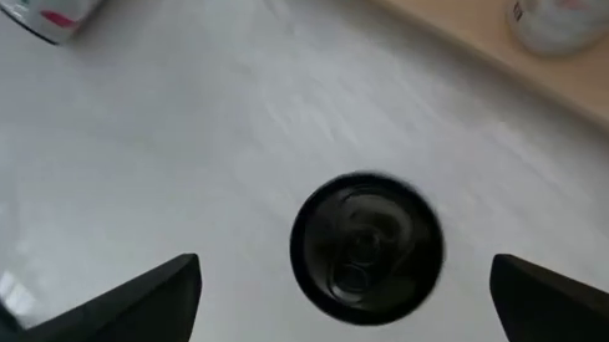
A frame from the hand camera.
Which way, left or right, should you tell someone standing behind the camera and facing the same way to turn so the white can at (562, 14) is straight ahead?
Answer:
right
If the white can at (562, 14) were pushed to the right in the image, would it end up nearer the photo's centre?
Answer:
no
